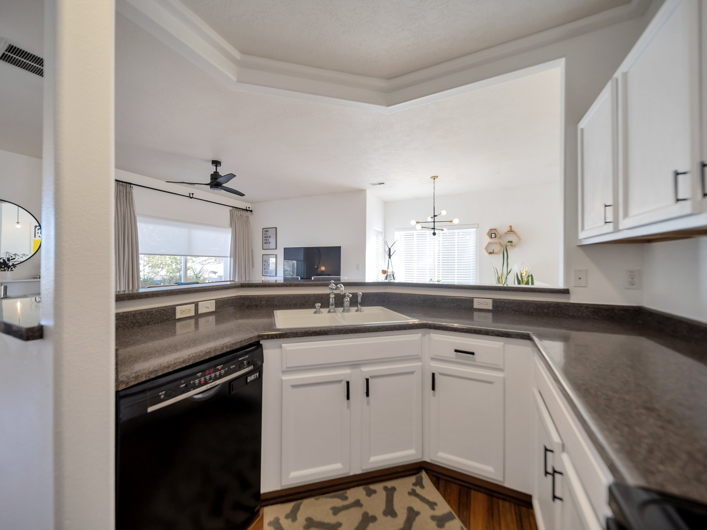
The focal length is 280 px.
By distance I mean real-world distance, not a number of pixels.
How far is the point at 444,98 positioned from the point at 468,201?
144 inches

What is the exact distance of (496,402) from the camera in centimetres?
139

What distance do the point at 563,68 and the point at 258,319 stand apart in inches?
91.8

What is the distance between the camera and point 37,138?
2787 mm

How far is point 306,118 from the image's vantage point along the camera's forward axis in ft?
8.48

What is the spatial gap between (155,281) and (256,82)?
4.03 m

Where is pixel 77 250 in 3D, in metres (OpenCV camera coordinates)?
(-0.67, -0.03, 0.66)

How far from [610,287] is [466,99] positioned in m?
1.71

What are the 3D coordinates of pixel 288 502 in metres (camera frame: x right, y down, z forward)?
(-0.32, 1.16, 1.37)

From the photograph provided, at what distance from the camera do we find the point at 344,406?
1422 millimetres

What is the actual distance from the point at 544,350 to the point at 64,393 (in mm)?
1451

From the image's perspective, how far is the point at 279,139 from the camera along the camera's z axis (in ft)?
9.96

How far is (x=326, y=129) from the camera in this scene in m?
2.82

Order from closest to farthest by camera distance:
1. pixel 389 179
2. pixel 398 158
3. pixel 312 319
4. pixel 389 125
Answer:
1. pixel 312 319
2. pixel 389 125
3. pixel 398 158
4. pixel 389 179

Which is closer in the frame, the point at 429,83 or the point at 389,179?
the point at 429,83

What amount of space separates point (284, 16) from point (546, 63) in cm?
156

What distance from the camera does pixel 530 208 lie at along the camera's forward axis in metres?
5.14

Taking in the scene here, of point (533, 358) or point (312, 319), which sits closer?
point (533, 358)

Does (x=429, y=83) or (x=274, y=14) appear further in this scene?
(x=429, y=83)

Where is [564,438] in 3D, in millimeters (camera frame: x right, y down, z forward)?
(576, 477, 811)

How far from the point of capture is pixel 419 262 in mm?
6095

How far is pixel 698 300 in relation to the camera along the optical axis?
1200 millimetres

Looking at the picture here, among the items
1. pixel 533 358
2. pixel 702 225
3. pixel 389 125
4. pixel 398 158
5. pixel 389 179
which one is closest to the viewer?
pixel 702 225
